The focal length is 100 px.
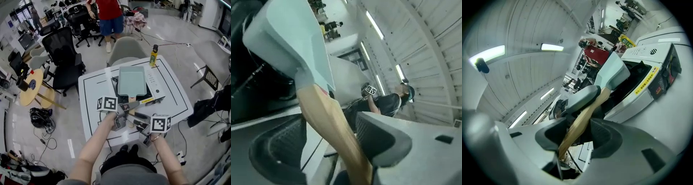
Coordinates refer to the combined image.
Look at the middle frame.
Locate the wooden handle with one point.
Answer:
[320,110]

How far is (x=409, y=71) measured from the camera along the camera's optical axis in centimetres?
284.8

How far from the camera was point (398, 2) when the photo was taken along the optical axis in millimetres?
1500

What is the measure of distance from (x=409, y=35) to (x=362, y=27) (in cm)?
264.6

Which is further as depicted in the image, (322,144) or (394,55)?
(394,55)

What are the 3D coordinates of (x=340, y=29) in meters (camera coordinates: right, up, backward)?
(-0.235, 2.979, -3.976)

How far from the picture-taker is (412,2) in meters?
1.342

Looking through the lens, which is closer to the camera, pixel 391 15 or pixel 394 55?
pixel 391 15

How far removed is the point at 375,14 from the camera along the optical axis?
2.890m

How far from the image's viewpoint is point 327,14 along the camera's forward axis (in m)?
3.761

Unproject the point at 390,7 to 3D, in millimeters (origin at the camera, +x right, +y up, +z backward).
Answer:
(1381, 2322, -2020)

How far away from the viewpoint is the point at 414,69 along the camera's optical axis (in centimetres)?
255.4

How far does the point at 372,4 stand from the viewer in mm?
2655

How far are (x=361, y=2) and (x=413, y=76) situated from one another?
3.764 metres

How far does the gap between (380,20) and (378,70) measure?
7.869 feet

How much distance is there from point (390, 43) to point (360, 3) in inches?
93.39

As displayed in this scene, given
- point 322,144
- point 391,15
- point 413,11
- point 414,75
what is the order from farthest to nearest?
point 414,75
point 391,15
point 413,11
point 322,144

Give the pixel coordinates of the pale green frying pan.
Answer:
[292, 29]

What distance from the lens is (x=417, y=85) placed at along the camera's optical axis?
2749 mm
